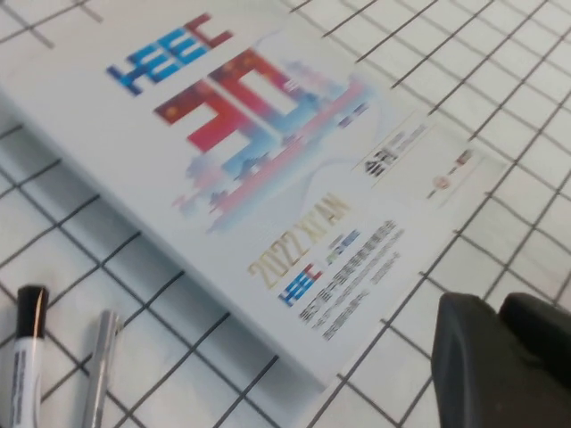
Question: So how far is the spot at x=176, y=32 from the spot at x=103, y=91?
(A) 7.9 centimeters
(B) 4.6 centimeters
Answer: (A) 7.9 centimeters

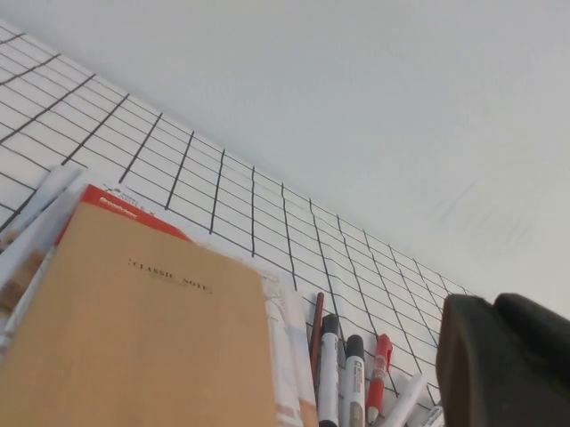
Question: So how far is the spot at x=471, y=310 from the spot at x=447, y=20?
(A) 442.2 centimeters
(B) 233.0 centimeters
(C) 122.7 centimeters
(D) 64.6 centimeters
Answer: (D) 64.6 centimeters

